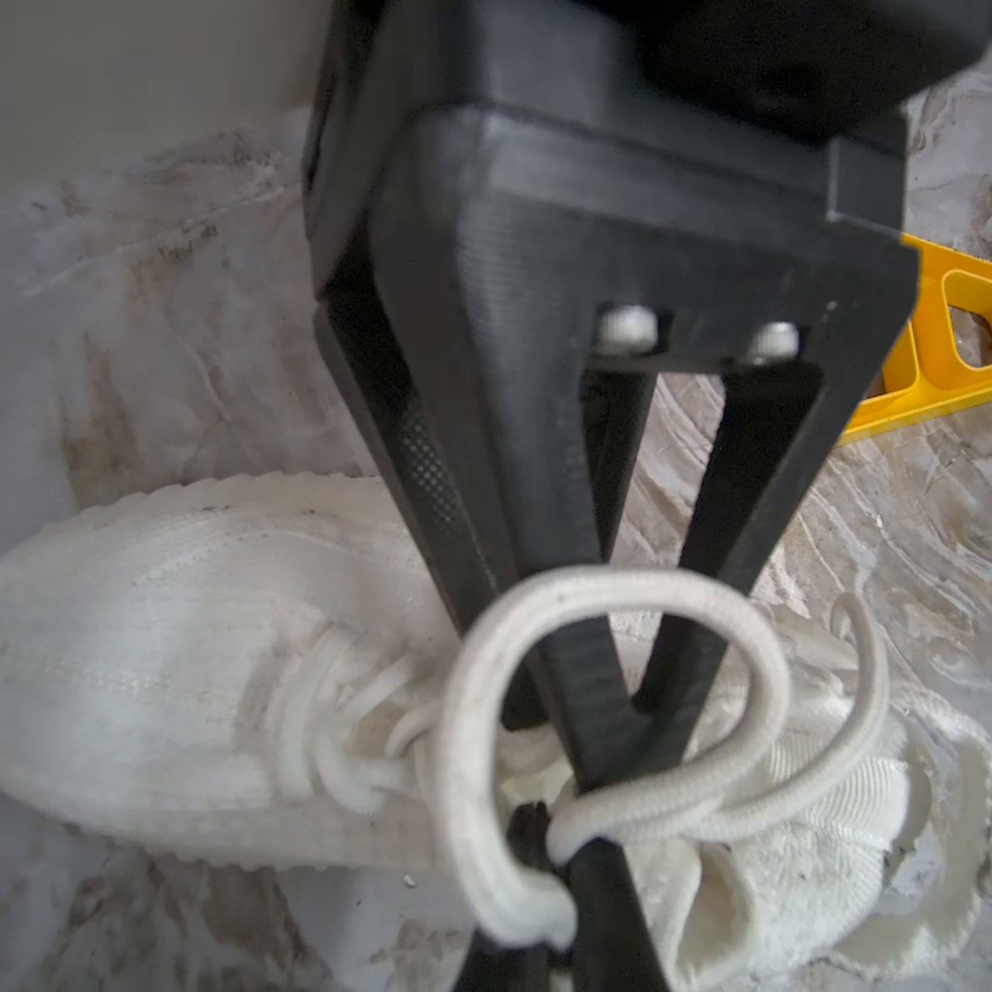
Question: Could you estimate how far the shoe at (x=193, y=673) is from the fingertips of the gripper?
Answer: 8.0 centimetres

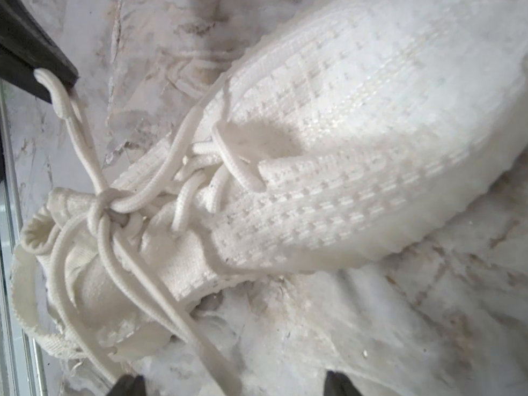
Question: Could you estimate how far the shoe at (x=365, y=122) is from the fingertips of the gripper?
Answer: 8.0 centimetres

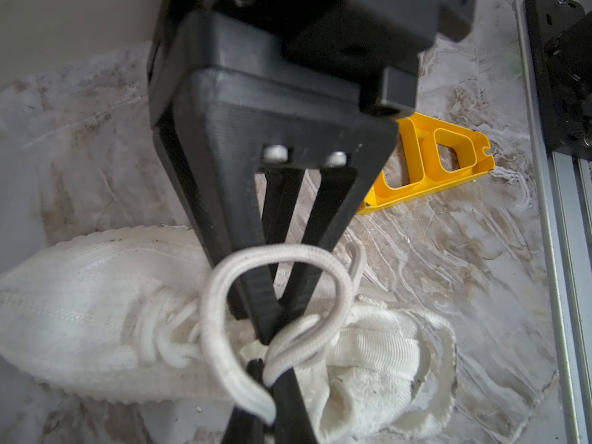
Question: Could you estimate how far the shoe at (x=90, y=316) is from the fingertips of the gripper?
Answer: 8.5 centimetres

